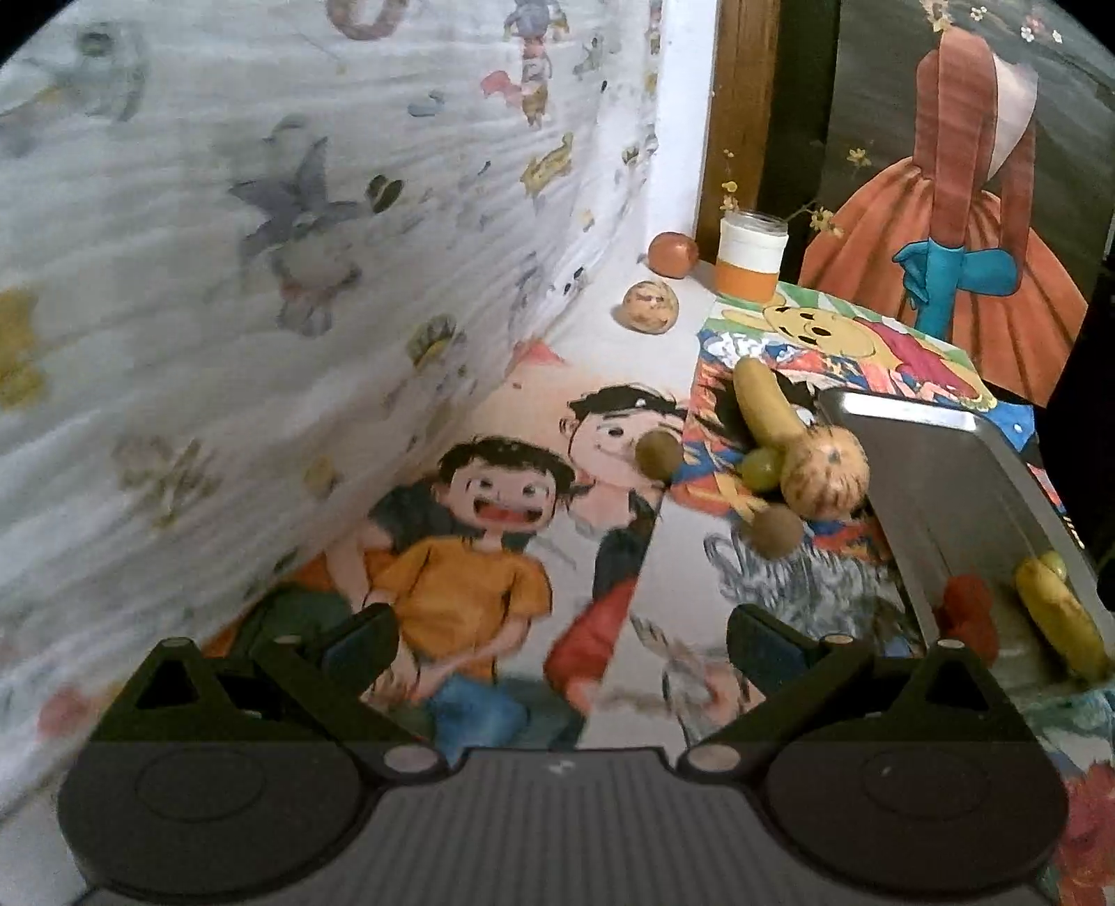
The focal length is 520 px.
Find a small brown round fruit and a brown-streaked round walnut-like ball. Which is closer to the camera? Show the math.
Small brown round fruit: pixel (660, 457), depth ≈ 28.9 cm
Brown-streaked round walnut-like ball: pixel (648, 309), depth ≈ 44.3 cm
Compare the depths: 28.9 < 44.3
Answer: small brown round fruit
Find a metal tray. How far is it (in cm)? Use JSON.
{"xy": [958, 504], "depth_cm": 29.4}
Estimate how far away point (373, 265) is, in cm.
17.0
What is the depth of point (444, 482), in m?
0.27
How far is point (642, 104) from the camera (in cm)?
37.8
